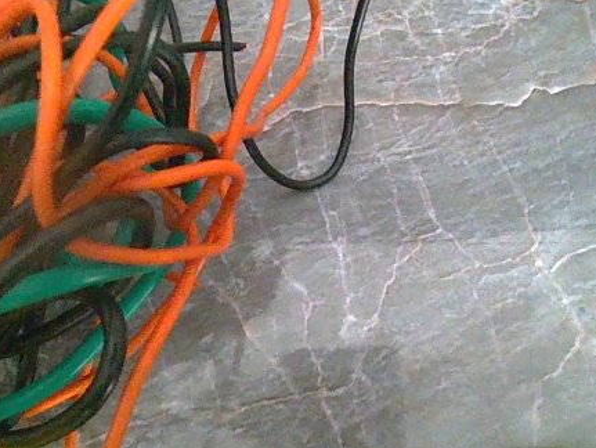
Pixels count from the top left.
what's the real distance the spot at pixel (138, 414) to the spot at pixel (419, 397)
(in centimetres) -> approximately 4.8 cm
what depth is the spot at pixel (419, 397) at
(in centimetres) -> approximately 9.2 cm
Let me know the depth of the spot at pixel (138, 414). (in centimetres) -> approximately 9.2 cm
